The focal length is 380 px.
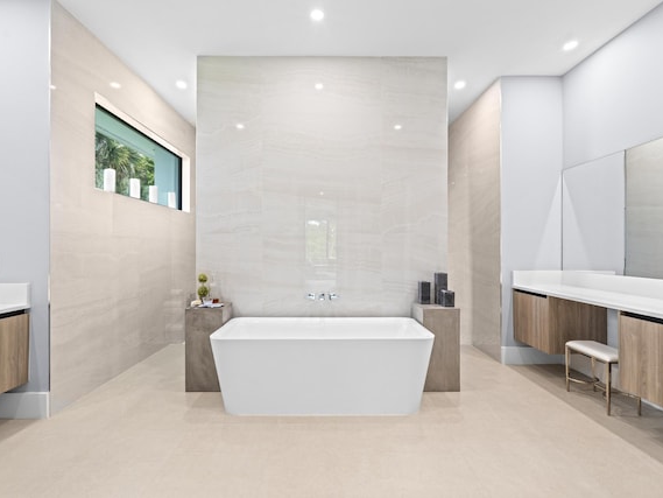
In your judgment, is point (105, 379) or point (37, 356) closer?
point (37, 356)

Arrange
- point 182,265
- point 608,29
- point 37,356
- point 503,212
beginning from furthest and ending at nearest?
point 182,265, point 503,212, point 608,29, point 37,356

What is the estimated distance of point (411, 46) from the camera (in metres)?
3.33

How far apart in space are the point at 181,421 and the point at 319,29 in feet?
10.3

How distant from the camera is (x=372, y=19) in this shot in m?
2.94

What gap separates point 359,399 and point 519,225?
2.52 meters

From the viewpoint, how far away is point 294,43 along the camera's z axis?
10.7 feet

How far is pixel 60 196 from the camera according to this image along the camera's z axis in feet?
8.93

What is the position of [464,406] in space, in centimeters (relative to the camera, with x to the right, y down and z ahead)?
(100, 119, 287)

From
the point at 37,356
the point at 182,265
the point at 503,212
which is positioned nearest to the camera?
the point at 37,356

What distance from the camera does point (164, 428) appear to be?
2474 mm

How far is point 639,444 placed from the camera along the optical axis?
2334 millimetres

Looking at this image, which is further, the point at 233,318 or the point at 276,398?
the point at 233,318

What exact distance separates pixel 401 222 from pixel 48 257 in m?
2.81

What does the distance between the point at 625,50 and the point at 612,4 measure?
520 millimetres

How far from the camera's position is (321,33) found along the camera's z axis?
10.2 feet

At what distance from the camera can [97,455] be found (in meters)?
2.15

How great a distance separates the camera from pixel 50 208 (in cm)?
263

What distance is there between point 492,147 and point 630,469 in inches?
121

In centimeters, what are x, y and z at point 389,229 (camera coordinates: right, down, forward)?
(54, -18, 351)

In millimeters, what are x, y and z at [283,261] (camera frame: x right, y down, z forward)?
(-441, 118, 3462)

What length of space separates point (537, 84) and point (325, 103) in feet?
7.42

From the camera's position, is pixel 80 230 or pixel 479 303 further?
pixel 479 303
